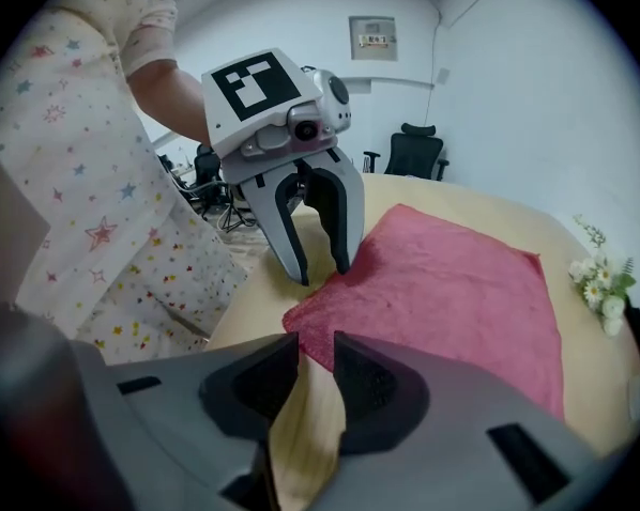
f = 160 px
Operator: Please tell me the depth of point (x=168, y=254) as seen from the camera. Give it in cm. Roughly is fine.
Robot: around 11 cm
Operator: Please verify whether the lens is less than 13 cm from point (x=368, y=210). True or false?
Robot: false
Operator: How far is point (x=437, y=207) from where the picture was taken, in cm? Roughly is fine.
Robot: around 27 cm
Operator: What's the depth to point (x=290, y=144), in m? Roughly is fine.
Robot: around 0.11 m
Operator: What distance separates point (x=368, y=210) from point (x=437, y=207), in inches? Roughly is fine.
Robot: around 6 in
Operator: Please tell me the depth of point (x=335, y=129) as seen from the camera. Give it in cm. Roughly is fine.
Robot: around 11 cm
